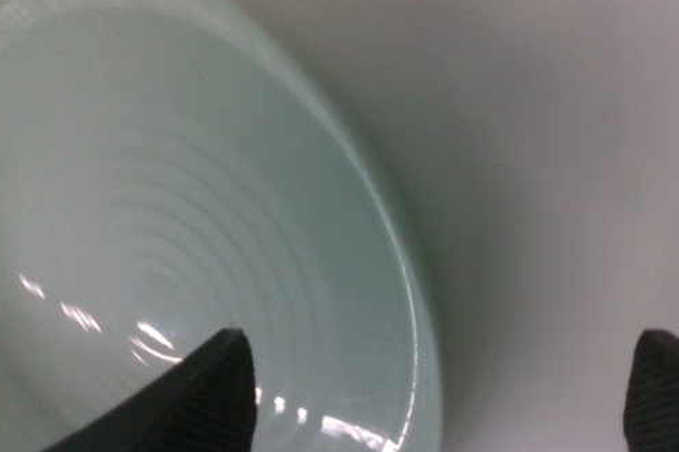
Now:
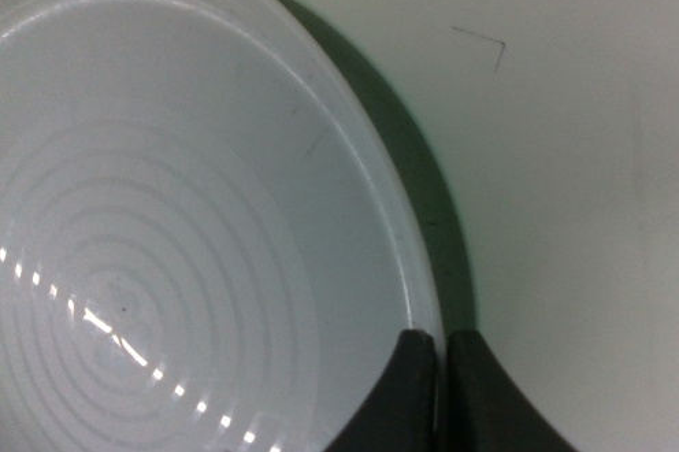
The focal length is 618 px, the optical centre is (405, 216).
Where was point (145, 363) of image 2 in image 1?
hidden
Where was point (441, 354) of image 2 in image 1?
on the gripper
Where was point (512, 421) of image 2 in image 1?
on the gripper
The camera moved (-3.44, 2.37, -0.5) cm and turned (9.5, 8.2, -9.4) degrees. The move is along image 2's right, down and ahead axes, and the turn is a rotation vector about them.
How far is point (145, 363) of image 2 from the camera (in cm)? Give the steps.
Same point in image 1: hidden, so can't triangulate
Depth by eye ≈ 17.1 cm
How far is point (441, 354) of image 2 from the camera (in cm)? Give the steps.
Same point in image 1: it moves with the camera, so can't triangulate
Depth by eye ≈ 15.5 cm
